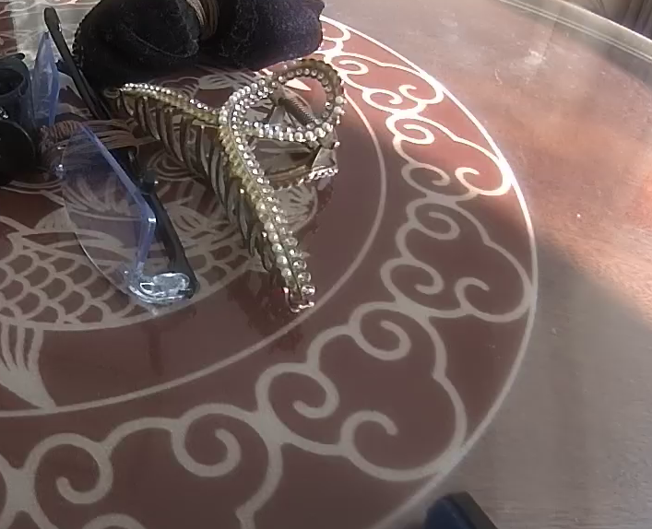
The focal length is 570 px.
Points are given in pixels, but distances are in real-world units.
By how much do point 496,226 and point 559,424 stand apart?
0.07 meters

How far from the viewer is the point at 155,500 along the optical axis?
106 mm

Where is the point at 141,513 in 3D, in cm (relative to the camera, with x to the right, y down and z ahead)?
(-3.6, 5.1, 10.3)

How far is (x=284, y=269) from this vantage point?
0.14 m

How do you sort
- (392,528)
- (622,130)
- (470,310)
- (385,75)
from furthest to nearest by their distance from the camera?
1. (622,130)
2. (385,75)
3. (470,310)
4. (392,528)

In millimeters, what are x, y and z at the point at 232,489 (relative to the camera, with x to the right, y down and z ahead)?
(-18, 47, 112)

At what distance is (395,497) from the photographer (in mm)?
119

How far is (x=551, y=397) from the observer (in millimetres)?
147

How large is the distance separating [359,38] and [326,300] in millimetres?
179

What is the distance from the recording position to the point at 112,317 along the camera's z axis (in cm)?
13.5

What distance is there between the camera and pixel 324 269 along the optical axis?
0.525 feet

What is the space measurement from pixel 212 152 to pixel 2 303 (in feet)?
0.24

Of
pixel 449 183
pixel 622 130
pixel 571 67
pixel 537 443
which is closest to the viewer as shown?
pixel 537 443

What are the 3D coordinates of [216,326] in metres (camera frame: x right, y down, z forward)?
(-0.027, 0.016, 0.139)

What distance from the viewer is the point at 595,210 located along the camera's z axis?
0.710 feet

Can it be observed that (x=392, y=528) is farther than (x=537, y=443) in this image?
No

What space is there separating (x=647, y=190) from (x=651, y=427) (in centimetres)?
13.8

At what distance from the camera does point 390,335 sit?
5.87 inches

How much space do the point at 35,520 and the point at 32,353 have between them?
0.04 meters

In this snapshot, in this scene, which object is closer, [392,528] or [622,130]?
[392,528]

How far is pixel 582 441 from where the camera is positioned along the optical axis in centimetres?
14.0

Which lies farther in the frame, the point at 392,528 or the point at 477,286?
the point at 477,286

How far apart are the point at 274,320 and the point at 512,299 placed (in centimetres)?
7.5
